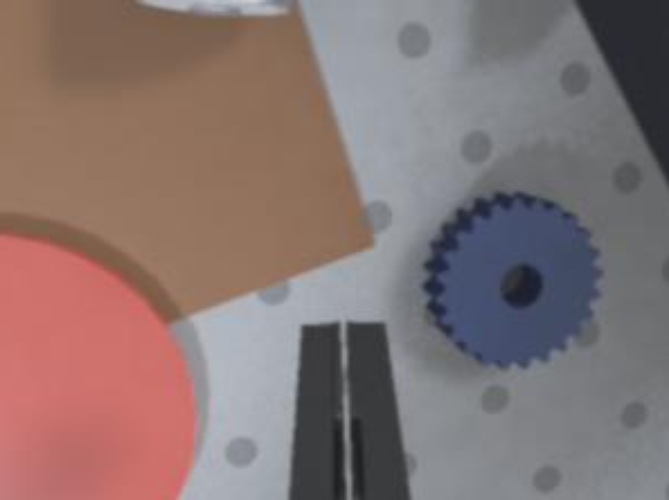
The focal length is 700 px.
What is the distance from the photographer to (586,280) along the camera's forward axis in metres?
0.190

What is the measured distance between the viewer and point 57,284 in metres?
0.171

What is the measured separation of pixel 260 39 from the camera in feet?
0.559

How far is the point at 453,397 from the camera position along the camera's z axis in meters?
0.205

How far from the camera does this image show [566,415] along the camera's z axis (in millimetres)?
214

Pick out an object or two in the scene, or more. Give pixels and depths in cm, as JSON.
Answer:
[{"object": "gear", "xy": [537, 293], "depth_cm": 19.0}]

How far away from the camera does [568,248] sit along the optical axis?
18.7 cm

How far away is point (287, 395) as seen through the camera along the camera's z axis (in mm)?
195
